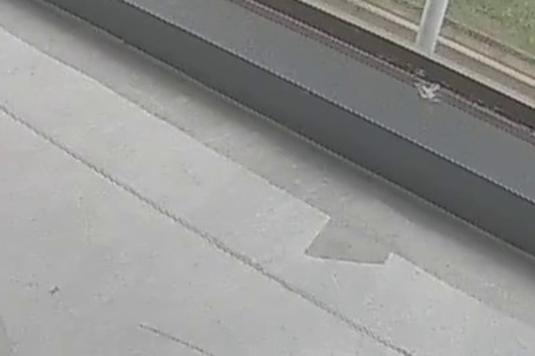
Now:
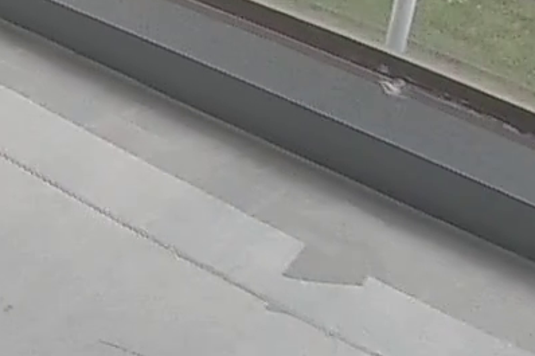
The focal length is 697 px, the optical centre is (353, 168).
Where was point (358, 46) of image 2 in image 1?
[394, 47]
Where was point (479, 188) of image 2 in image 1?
[506, 194]
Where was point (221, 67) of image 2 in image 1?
[263, 64]
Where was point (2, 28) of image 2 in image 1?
[51, 13]
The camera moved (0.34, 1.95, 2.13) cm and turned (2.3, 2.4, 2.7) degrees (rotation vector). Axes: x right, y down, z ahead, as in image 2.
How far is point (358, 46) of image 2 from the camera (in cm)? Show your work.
Same point in image 1: (394, 47)
Lens distortion: small
Corrected for the turn = (394, 47) rotated by (-2.3, -2.4, -2.7) degrees = (360, 75)
Disparity in y = 75 − 46 = 29 px
Pixels from centre = 75 − 168 = -93 px
Depth = (focal length × move down − pixels from centre × move ahead) ÷ disparity = (697 × 1.95 − (-93) × 2.13) ÷ 29 = (1359.15 − (-198.09)) ÷ 29 = 1557.24 ÷ 29 = 53.7 cm
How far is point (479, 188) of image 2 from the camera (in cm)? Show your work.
Same point in image 1: (506, 194)
Lens distortion: small
Corrected for the turn = (506, 194) rotated by (-2.3, -2.4, -2.7) degrees = (478, 215)
Disparity in y = 215 − 188 = 27 px
Pixels from centre = 215 − 168 = 47 px
Depth = (focal length × move down − pixels from centre × move ahead) ÷ disparity = (697 × 1.95 − 47 × 2.13) ÷ 27 = (1359.15 − 100.11) ÷ 27 = 1259.04 ÷ 27 = 46.6 cm
